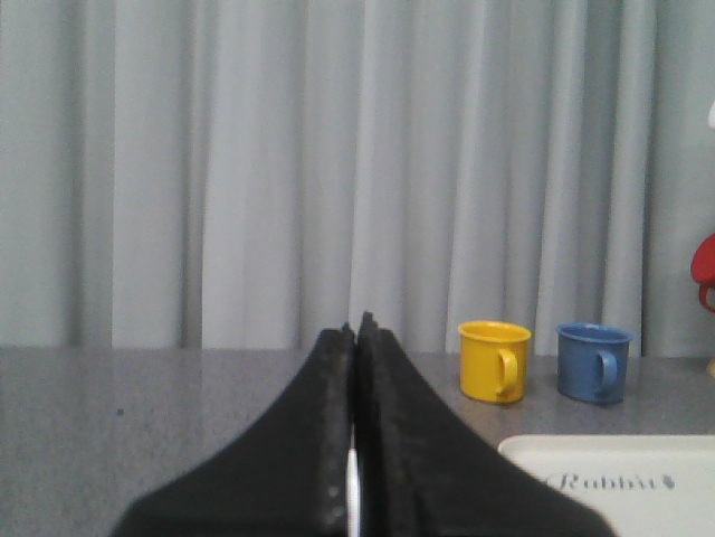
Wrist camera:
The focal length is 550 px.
deeper object, the spot at <251, 178> vs the spot at <495, 482> - The spot at <251, 178>.
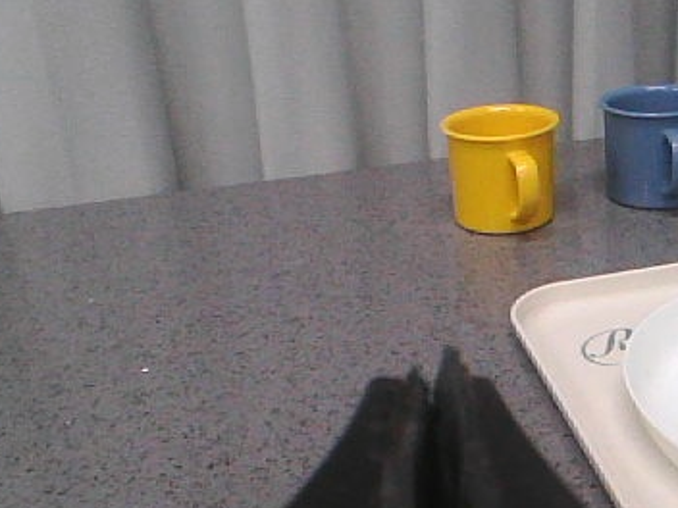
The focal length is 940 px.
deeper object, the spot at <636, 172> vs the spot at <376, 428> - The spot at <636, 172>.
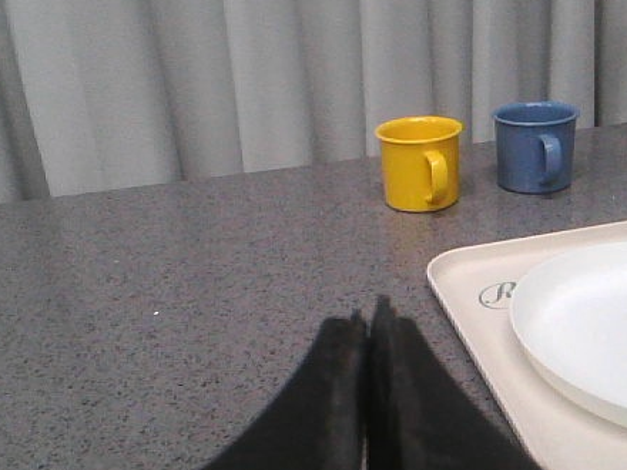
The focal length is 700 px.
deeper object, the spot at <408, 225> vs the spot at <195, 383> - The spot at <408, 225>.
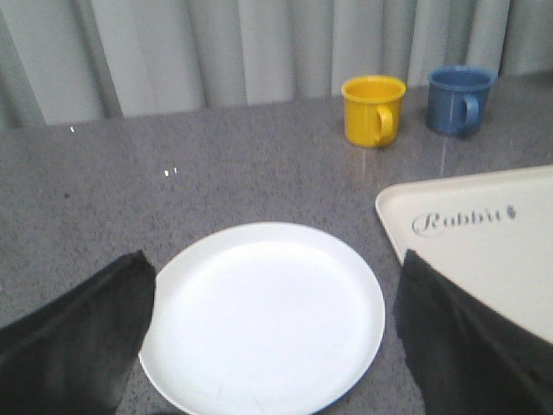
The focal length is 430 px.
deeper object, the spot at <134, 406> vs the spot at <410, 349> - The spot at <134, 406>.
